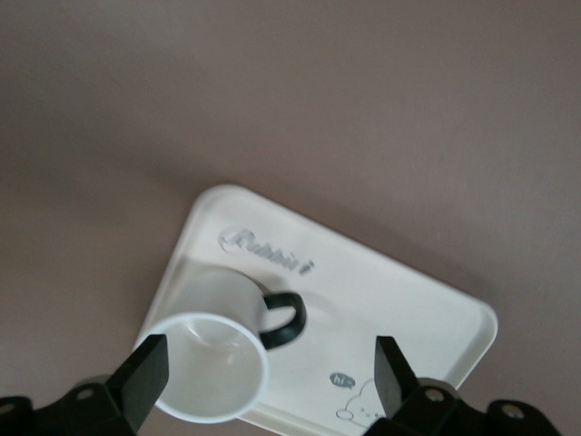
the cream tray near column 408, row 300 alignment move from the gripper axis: right by 4.7 in / down by 1.0 in
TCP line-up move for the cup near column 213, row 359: left by 2.4 in / down by 3.0 in
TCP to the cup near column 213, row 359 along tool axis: 5.8 in
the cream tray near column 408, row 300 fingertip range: 8.1 in
